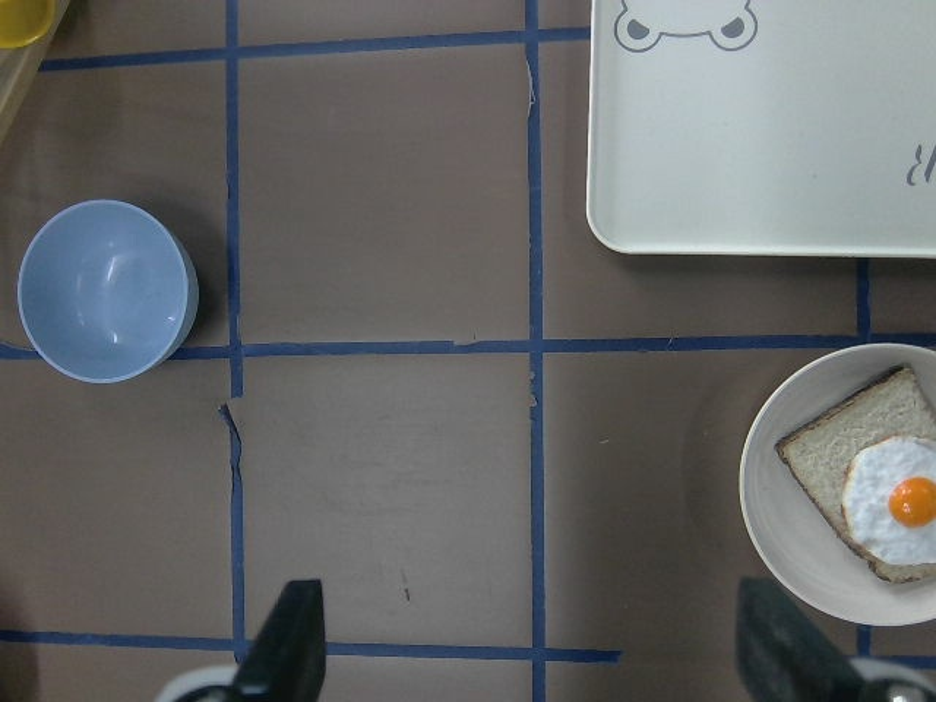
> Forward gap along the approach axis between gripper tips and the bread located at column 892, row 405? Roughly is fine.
Approximately 32cm.
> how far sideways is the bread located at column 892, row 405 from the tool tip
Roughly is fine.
Roughly 28cm to the right for the bread located at column 892, row 405.
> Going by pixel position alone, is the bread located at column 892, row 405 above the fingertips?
Yes.
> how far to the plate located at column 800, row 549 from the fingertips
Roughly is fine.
42cm away.
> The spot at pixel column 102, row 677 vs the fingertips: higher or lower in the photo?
In the photo, the spot at pixel column 102, row 677 appears lower than the fingertips.
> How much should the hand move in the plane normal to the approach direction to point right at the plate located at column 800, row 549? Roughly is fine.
To center the plate located at column 800, row 549 on the tool axis, the gripper moves 23cm to the right and 13cm down.
